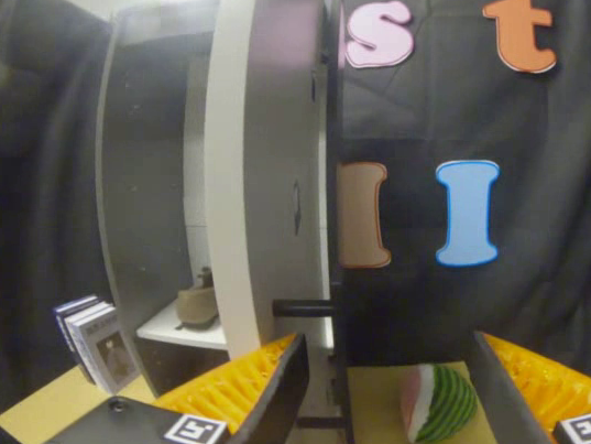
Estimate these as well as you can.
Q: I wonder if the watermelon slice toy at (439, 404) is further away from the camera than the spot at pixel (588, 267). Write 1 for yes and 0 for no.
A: 0
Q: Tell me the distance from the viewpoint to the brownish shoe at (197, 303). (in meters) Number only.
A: 0.597
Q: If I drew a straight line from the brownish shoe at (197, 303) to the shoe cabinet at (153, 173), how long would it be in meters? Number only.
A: 0.300
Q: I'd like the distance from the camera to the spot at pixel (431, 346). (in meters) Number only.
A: 0.948
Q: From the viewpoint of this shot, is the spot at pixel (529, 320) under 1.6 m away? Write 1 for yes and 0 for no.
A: 1
